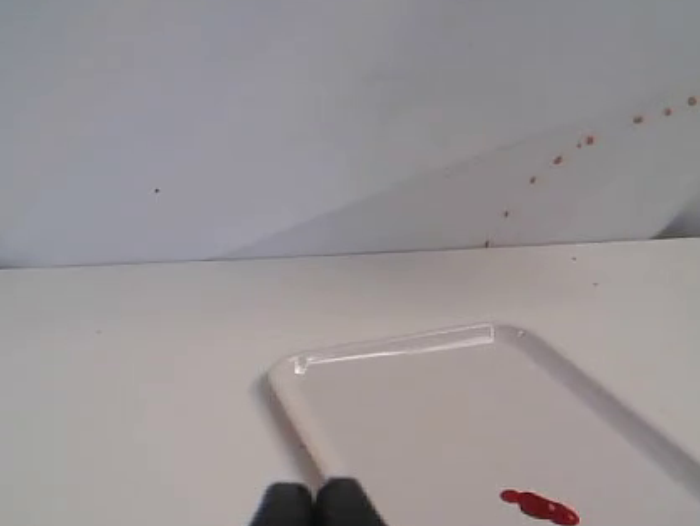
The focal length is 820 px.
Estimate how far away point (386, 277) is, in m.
0.645
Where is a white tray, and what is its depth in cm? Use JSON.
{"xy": [454, 416], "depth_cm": 47.1}
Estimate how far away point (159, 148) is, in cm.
59.1
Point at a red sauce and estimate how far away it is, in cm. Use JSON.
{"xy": [536, 506], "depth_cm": 40.5}
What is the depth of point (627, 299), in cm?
62.7
